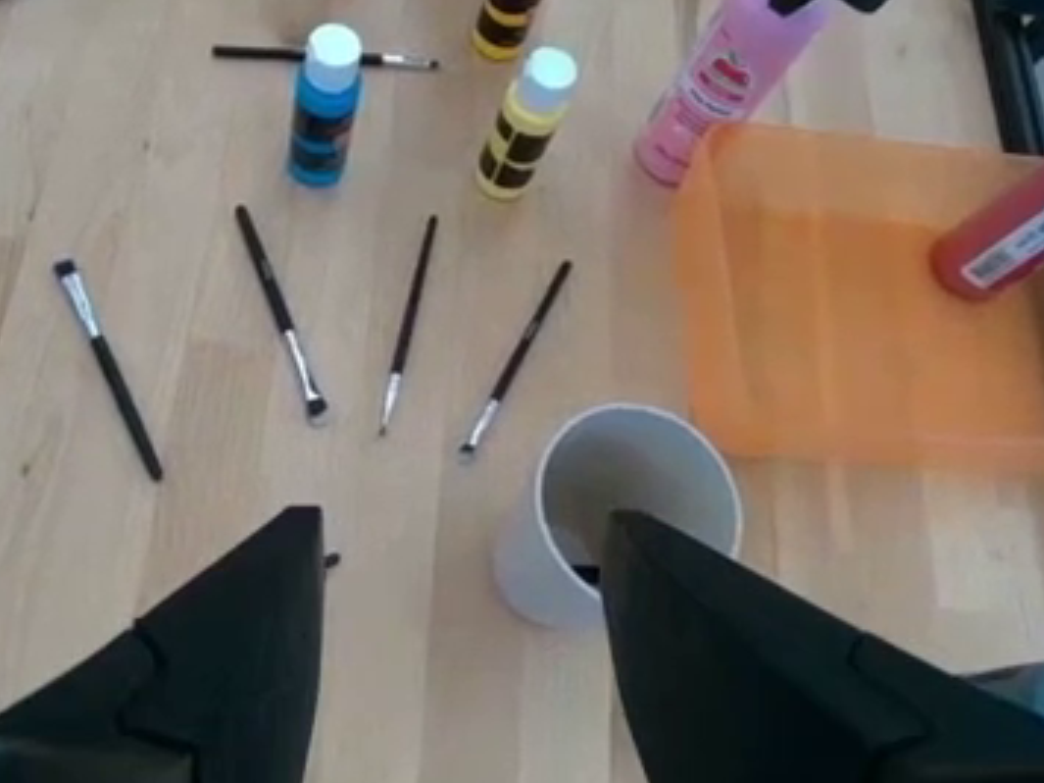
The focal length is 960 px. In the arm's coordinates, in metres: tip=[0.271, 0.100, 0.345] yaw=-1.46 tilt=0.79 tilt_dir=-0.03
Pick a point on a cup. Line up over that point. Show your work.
Cup: at (627, 457)
Where the gripper would land: (294, 747)
Error right in the image ≈ 0.137 m
Error up in the image ≈ 0.117 m
Image right, in the arm's axes = (cos(yaw), sin(yaw)) = (cos(-1.46), sin(-1.46)) = (0.111, -0.994)
Image up, in the arm's axes = (-sin(yaw), cos(yaw)) = (0.994, 0.111)
Move = error right × image right + error up × image up = 0.137 × (0.111, -0.994) + 0.117 × (0.994, 0.111) = (0.132, -0.123) m
Goal = tip + move = (0.271, 0.100) + (0.132, -0.123) = (0.403, -0.023) m
Distance to move = √(0.132² + (-0.123)²) = 0.180 m
Lined up to begin with (within 0.02 m)? 0.180 ≥ 0.02, so no
